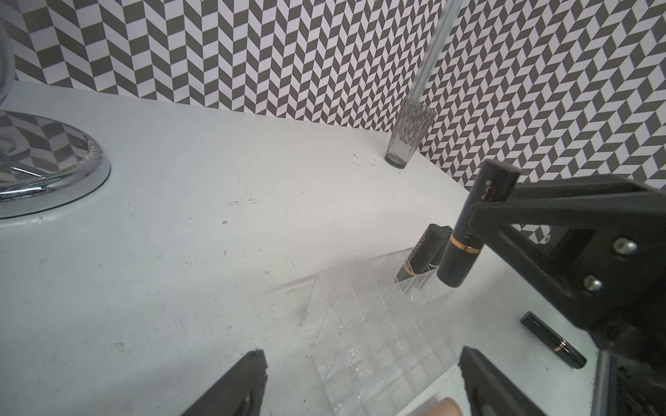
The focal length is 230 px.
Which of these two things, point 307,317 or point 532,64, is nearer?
point 307,317

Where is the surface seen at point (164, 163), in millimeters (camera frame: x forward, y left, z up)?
(315, 255, 74)

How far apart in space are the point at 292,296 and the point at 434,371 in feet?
0.514

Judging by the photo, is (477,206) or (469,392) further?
(477,206)

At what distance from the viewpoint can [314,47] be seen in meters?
0.534

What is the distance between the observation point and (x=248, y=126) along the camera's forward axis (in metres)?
0.487

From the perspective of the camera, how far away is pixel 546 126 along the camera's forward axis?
0.558m

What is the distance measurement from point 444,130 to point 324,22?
447mm

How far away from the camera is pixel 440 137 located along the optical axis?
0.758 m

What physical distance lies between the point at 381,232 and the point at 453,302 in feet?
0.449

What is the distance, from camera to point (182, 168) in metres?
0.320

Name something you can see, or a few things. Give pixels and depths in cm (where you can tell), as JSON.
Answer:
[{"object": "clear plastic grid organizer", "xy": [375, 325]}, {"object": "glossy black lipstick tube", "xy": [460, 257], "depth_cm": 15.9}]

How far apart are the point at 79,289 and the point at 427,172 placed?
680 mm

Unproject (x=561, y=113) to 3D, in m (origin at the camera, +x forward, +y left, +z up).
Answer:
(0.535, -0.479, 0.237)

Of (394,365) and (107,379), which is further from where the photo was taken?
(394,365)

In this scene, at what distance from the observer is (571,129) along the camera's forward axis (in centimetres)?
52.6

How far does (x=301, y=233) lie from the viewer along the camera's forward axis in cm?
30.9

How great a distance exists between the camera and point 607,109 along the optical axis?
48.1 centimetres
